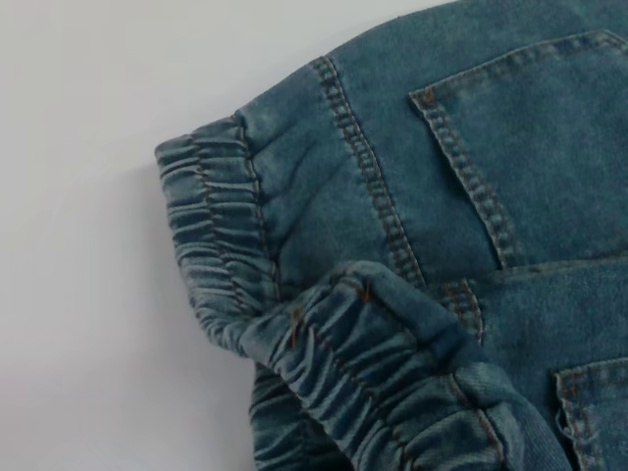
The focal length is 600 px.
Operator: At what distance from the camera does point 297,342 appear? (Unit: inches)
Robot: 8.8 inches
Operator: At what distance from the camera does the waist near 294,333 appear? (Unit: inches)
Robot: 8.8 inches
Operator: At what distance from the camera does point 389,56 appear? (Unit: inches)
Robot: 11.2 inches
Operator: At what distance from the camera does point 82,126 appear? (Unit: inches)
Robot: 11.2 inches
